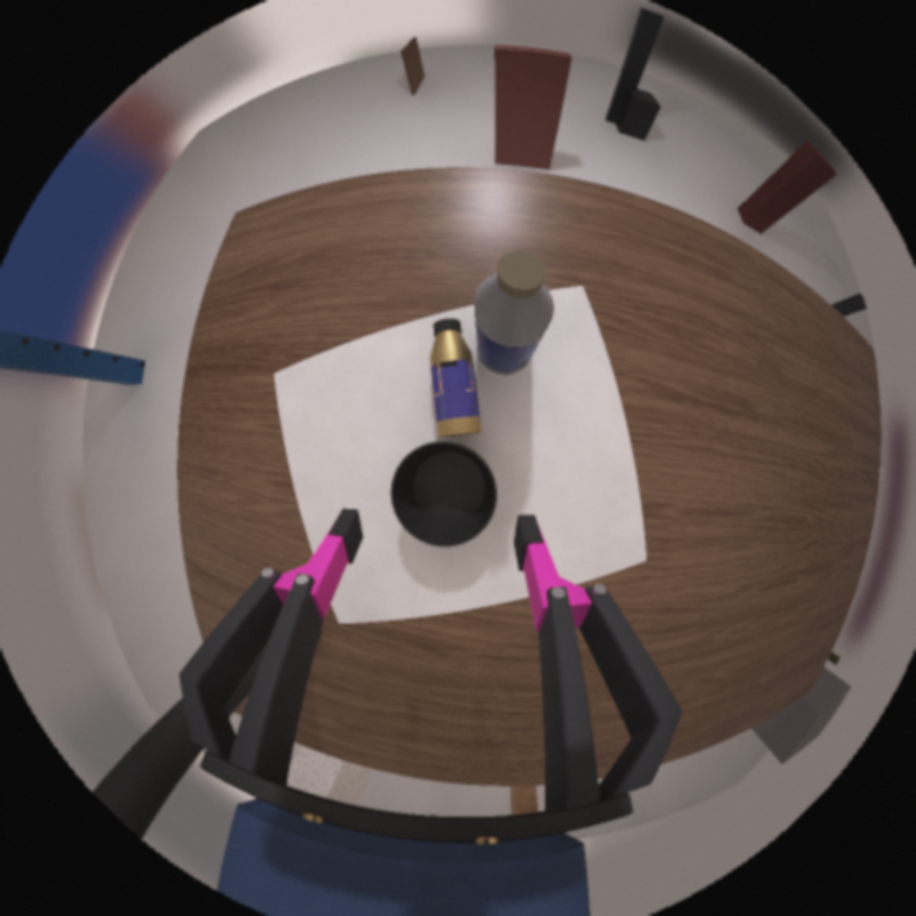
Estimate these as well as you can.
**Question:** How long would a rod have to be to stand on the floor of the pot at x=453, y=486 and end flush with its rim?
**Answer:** 50 millimetres

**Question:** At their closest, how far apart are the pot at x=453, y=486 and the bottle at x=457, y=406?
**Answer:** 5 millimetres

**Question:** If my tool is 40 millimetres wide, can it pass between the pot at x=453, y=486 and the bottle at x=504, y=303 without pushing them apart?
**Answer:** Yes

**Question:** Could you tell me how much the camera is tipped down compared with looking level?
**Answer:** 85 degrees

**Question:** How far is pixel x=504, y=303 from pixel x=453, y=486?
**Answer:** 202 millimetres

